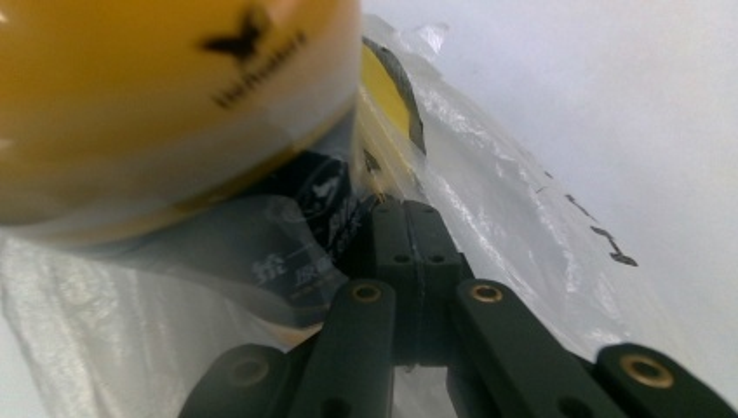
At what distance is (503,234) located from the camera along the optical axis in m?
0.161

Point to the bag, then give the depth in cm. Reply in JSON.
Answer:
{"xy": [496, 183], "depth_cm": 16.9}

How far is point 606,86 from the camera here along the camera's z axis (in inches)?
7.01

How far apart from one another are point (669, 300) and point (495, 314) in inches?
4.53

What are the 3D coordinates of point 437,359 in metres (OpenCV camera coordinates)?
(0.015, 0.032, 0.079)

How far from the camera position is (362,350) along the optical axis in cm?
5.6

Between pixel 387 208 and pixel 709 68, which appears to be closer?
pixel 387 208

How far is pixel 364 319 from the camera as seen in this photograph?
64 mm

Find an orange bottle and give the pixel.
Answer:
(166, 87)

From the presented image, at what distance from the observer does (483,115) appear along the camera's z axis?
181mm

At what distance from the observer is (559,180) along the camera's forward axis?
0.163m

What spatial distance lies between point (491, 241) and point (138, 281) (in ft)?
0.499

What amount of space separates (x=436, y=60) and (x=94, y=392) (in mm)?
211

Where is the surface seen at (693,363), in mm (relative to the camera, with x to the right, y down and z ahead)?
(111, 53, 129)

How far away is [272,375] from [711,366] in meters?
0.150

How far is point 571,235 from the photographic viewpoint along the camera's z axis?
154mm

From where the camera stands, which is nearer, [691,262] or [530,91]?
[691,262]

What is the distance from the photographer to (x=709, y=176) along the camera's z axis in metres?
0.153

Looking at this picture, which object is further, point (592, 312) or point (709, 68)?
point (709, 68)
